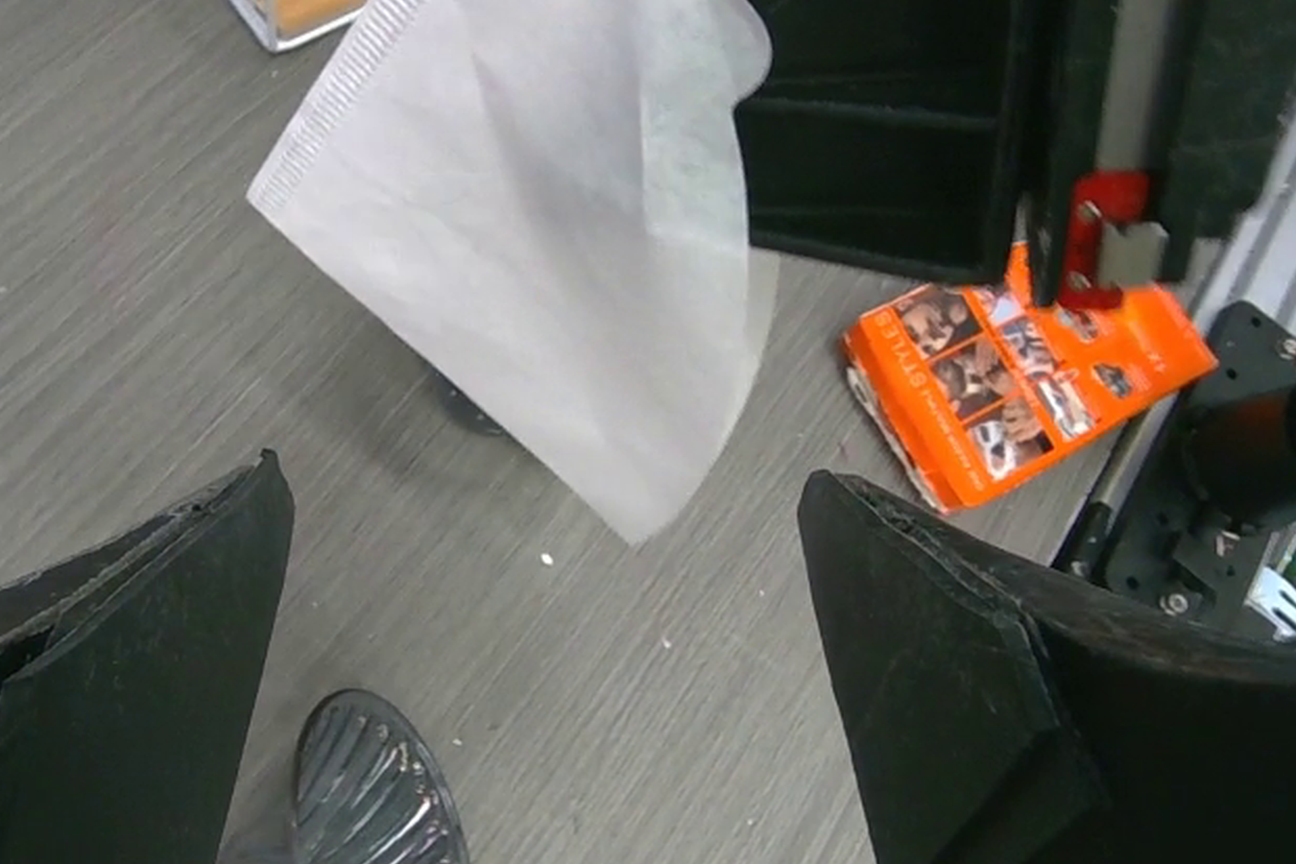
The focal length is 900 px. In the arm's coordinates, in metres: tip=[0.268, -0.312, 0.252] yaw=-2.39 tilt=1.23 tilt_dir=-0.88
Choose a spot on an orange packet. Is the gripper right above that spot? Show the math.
Orange packet: pixel (996, 380)
Where the gripper would land: (450, 622)
Offset right in the image ≈ 0.252 m
Offset up in the image ≈ 0.114 m
Image right, in the arm's axes = (cos(yaw), sin(yaw)) = (cos(-2.39), sin(-2.39)) = (-0.731, -0.683)
Image up, in the arm's axes = (-sin(yaw), cos(yaw)) = (0.683, -0.731)
Move = offset right × image right + offset up × image up = 0.252 × (-0.731, -0.683) + 0.114 × (0.683, -0.731) = (-0.106, -0.255) m
New position = tip + move = (0.268, -0.312) + (-0.106, -0.255) = (0.162, -0.567) m
Distance to move = √((-0.106)² + (-0.255)²) = 0.276 m
Lined up (within 0.02 m)? 0.276 ≥ 0.02, so no
